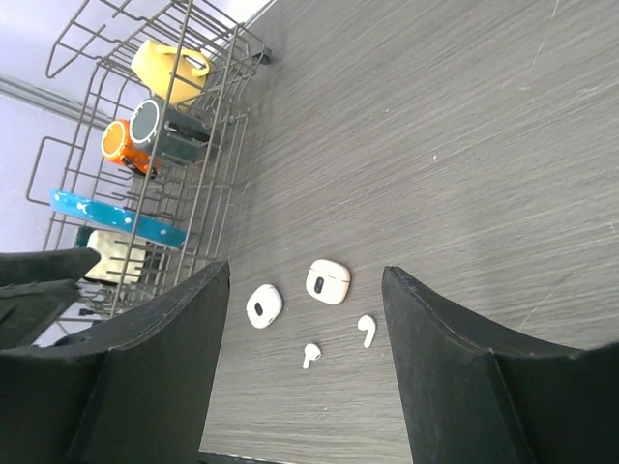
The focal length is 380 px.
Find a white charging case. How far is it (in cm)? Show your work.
Position in the image: (265, 304)
Opposite edges: (250, 322), (277, 291)
Apparent size = √((277 − 250)² + (322 − 291)²) = 41 px
True size ≈ 5.3 cm
Distance from the camera = focal length × true size ÷ apparent size = 380 × 5.3 ÷ 41 = 49.1 cm
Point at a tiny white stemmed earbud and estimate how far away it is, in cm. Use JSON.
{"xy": [366, 323], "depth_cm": 38.1}
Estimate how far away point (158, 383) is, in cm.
8.4
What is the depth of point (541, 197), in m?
0.305
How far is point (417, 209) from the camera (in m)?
0.380
